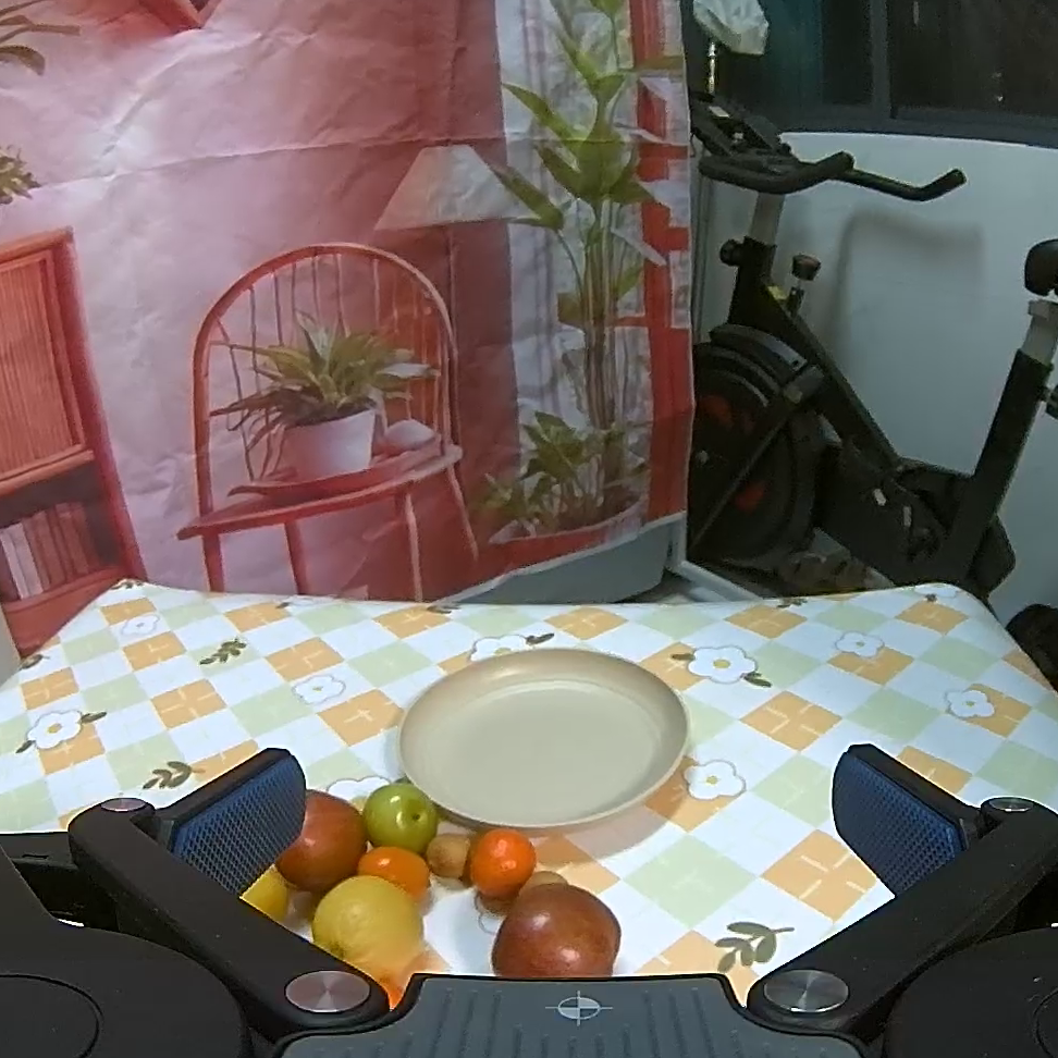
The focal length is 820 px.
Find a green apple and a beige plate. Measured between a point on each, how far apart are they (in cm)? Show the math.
Green apple: pixel (397, 811), depth ≈ 45.0 cm
Beige plate: pixel (554, 737), depth ≈ 56.5 cm
Difference across the image ≈ 9.1 cm
Depth difference = 56.5 - 45.0 = 11.5 cm
Total distance = √(difference across the image² + depth difference²) = √(9.1² + 11.5²) = 14.7 cm
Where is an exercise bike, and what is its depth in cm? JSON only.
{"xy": [790, 457], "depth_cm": 149.7}
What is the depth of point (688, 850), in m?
0.463
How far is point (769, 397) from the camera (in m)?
1.472
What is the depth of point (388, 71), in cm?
97.0
